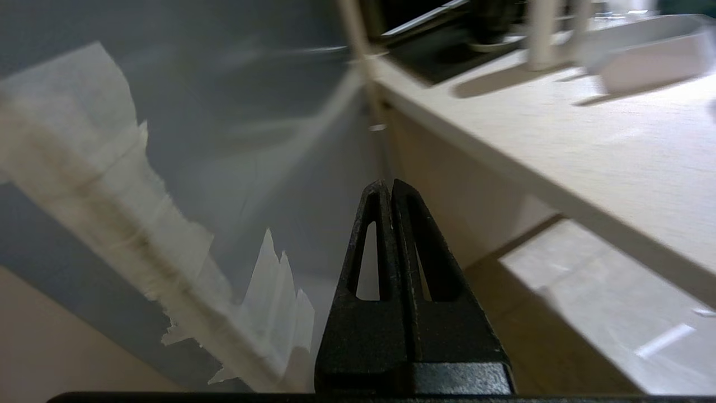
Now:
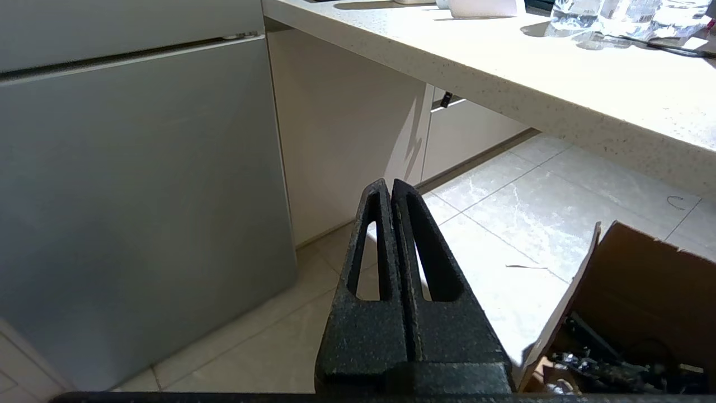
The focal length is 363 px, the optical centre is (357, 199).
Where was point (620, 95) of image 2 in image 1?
out of view
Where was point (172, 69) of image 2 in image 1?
[299, 184]
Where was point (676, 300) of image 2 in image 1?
out of view
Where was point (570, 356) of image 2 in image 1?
out of view
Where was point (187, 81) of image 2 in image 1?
[313, 190]
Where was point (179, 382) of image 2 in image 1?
out of view
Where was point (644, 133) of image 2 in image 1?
out of view
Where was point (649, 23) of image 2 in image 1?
out of view
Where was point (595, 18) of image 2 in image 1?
out of view
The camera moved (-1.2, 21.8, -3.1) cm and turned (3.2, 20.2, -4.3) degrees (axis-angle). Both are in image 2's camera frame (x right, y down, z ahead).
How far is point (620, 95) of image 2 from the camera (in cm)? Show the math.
Same point in image 1: out of view, so can't triangulate
Depth by eye ≈ 35.4 cm
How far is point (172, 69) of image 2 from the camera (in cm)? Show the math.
Same point in image 1: (299, 184)
Lens distortion: small
With the camera's turn undone = (299, 184) rotated by (-3.2, -20.2, 4.3) degrees = (154, 194)
Parallax in y = 194 - 69 = 125 px
Pixels from centre = 194 - 199 = -5 px
Depth = (focal length × move down - pixels from centre × move ahead) / parallax = (363 × 21.8 - (-5) × (-3.1)) / 125 = (7913.4 - 15.5) / 125 = 7897.9 / 125 = 63.2 cm
